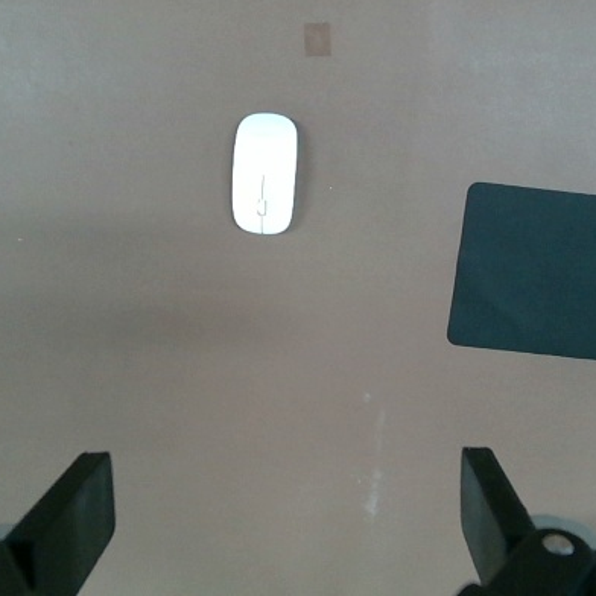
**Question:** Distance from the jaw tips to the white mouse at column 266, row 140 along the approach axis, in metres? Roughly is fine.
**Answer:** around 0.40 metres

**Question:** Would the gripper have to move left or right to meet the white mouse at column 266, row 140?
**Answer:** left

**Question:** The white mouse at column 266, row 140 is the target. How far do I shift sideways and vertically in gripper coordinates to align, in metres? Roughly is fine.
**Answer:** left 0.05 metres, up 0.12 metres

